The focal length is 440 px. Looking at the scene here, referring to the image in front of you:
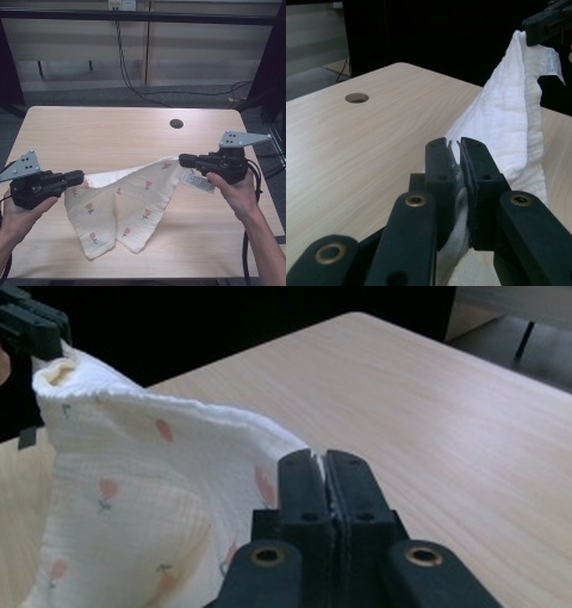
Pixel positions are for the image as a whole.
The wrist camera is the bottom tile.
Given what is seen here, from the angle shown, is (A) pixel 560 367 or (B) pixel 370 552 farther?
(A) pixel 560 367

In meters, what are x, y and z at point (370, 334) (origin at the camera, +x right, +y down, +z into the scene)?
(0.122, -0.163, 0.641)

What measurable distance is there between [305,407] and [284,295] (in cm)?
70.2

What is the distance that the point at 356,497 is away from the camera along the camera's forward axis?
0.08 metres

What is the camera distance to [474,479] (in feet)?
1.25

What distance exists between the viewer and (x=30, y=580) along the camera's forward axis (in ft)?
1.15

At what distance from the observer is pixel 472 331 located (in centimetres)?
196.3

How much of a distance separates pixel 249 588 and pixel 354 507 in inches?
1.09

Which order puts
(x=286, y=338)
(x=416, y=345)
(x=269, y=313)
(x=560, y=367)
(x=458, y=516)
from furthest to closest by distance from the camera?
(x=560, y=367)
(x=269, y=313)
(x=286, y=338)
(x=416, y=345)
(x=458, y=516)

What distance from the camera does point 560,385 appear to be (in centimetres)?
159.3

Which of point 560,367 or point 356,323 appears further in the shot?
point 560,367

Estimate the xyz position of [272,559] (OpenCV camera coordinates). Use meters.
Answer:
(-0.002, 0.018, 0.069)

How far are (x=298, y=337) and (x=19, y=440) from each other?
41.1cm

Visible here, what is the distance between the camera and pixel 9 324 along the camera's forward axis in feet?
0.82

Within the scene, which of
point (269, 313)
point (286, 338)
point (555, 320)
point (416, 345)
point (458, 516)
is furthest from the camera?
point (555, 320)

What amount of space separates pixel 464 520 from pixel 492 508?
0.03m

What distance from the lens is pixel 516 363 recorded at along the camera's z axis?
1745 mm

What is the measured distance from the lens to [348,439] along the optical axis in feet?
1.48

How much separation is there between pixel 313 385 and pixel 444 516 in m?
0.26

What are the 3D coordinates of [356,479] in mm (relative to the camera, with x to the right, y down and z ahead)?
(14, 7, 90)

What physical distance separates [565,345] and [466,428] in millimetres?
1719

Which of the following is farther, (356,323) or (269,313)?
(269,313)

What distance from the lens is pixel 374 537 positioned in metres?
0.07
